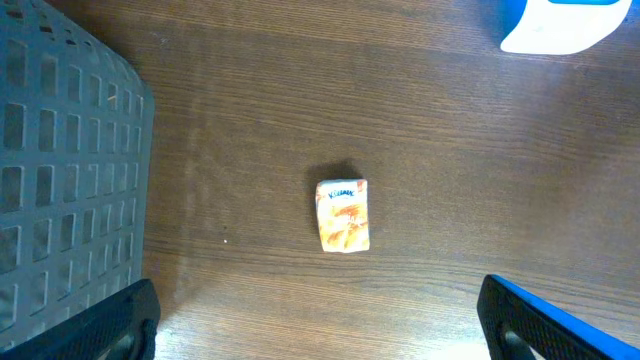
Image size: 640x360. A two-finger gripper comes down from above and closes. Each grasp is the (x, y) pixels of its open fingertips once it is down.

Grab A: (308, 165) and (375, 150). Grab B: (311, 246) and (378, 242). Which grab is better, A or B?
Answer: B

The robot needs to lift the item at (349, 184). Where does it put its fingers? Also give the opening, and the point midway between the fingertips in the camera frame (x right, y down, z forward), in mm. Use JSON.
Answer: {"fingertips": [[308, 215], [375, 213]], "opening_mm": 75, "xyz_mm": [23, 38, 366]}

